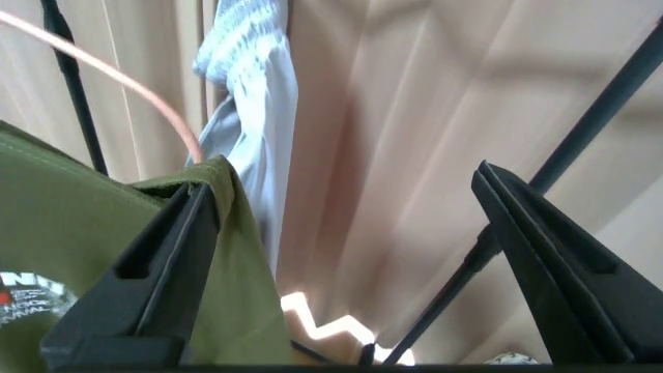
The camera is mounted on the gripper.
Query: Is the camera closer to the point at [381, 348] than to the point at [251, 16]? True or false?
Result: false
Query: Range to the point at [223, 69], in centimetres?
Result: 28.5
Query: What's farther from the viewpoint: the point at [492, 350] or the point at [227, 67]?
Result: point at [492, 350]
Query: between the point at [589, 120] and the point at [473, 230] which is further from camera
Result: point at [473, 230]
Query: The point at [227, 67] from the point at [589, 120], distance, in centimetres?
Result: 30.2
